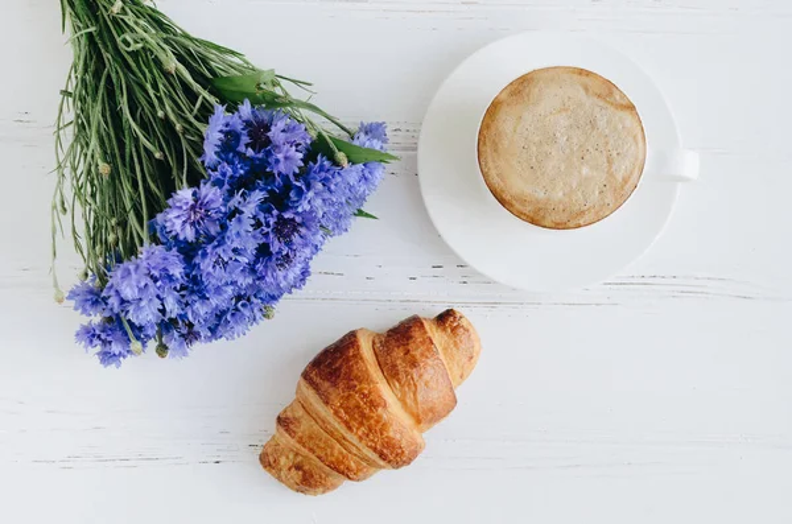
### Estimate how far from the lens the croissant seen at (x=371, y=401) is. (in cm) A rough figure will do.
66 cm from the camera.

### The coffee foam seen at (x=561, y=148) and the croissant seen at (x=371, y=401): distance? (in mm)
176 mm

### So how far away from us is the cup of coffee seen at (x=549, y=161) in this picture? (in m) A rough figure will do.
Roughly 0.63 m.

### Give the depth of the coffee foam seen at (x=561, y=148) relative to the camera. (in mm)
635 mm from the camera.

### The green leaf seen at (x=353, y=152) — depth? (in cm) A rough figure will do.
Its depth is about 61 cm.

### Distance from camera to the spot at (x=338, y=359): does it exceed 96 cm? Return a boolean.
false

